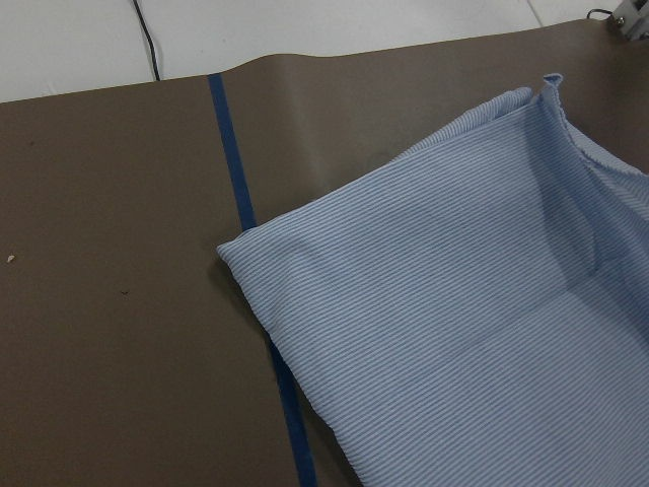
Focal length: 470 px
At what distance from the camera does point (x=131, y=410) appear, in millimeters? Point (x=131, y=410) sits about 276 mm away.
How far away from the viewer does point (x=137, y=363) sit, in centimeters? About 28.5 cm from the camera.
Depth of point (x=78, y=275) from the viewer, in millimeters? It's about 301 mm away.
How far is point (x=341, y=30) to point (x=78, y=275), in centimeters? Roughly 39.8 cm in a straight line.
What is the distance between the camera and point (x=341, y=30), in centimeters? That's 54.0 cm.
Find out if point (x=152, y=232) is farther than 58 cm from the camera No
